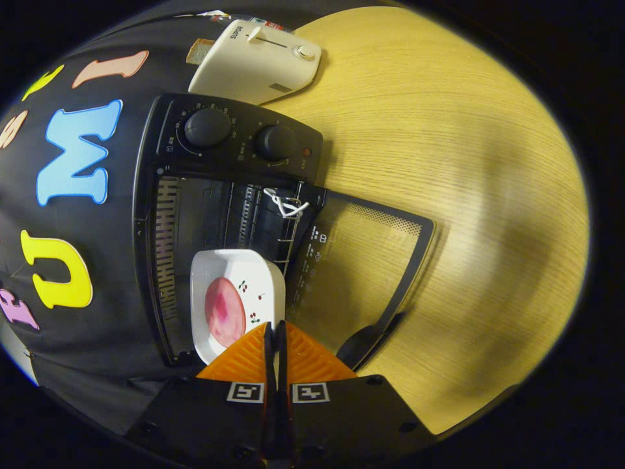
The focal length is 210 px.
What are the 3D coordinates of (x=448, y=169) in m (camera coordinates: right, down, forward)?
(0.119, -0.062, 0.142)

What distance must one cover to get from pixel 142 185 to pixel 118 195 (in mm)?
497

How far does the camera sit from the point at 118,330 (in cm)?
40.7

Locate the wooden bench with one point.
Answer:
(477, 195)

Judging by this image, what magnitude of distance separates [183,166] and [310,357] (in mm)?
170

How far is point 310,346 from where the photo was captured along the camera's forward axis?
4.09 inches

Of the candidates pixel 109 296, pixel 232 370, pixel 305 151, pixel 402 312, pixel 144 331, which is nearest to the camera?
pixel 232 370

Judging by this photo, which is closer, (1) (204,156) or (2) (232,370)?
(2) (232,370)

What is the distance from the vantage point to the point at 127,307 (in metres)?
0.440

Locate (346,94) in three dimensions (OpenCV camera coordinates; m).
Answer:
(0.052, -0.202, 0.205)

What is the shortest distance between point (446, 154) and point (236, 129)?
7.07 inches

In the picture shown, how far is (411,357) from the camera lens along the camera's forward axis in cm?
14.6

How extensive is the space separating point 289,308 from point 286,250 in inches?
3.80

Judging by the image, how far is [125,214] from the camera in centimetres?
41.3

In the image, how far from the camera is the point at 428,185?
0.156m

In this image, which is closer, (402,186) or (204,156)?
(204,156)

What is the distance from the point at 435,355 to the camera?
0.129 meters

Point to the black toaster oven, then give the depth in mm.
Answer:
[223,169], 151 mm

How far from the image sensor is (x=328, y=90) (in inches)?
8.74
